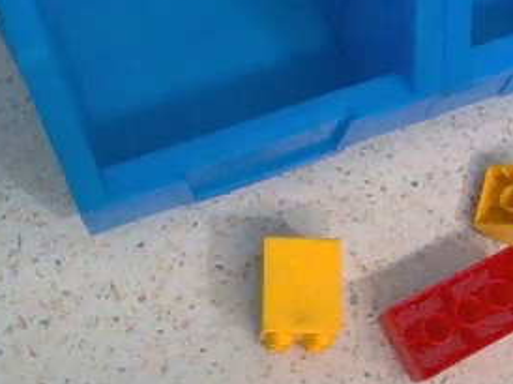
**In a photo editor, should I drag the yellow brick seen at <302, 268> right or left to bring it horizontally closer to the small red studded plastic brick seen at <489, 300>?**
right

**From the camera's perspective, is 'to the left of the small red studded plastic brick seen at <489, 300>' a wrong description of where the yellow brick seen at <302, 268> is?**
no

